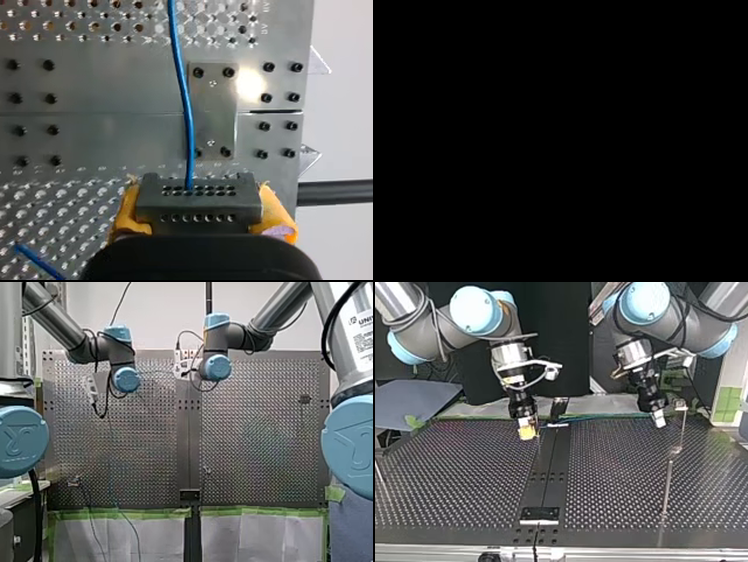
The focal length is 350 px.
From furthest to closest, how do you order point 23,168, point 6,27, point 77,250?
point 77,250 > point 23,168 > point 6,27

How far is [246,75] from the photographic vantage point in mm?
355

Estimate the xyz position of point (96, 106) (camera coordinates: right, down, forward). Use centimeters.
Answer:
(-8.7, -3.2, 34.3)

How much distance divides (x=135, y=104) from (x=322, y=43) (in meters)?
0.206

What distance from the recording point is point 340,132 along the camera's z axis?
0.413 metres

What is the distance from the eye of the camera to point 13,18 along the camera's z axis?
1.043 feet

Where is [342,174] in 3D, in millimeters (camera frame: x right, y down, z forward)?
(193, 43, 433)

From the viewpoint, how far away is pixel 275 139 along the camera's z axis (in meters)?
0.372

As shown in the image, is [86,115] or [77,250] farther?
[77,250]

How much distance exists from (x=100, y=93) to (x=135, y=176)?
91 millimetres

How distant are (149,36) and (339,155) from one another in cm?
26.5

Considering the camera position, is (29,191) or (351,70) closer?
(29,191)

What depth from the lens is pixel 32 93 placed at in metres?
0.333

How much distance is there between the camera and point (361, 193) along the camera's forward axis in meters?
0.435

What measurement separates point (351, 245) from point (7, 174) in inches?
16.29

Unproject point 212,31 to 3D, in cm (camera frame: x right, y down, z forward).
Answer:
(2.5, -10.5, 34.1)

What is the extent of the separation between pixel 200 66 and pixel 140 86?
6.2 centimetres

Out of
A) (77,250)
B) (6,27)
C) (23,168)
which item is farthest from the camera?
(77,250)

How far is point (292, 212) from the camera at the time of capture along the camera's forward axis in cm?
39.2

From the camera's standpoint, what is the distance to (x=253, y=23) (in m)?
0.345

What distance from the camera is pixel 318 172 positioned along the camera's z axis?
0.431 metres

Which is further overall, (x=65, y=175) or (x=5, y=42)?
(x=65, y=175)

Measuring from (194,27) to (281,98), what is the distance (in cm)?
11.5
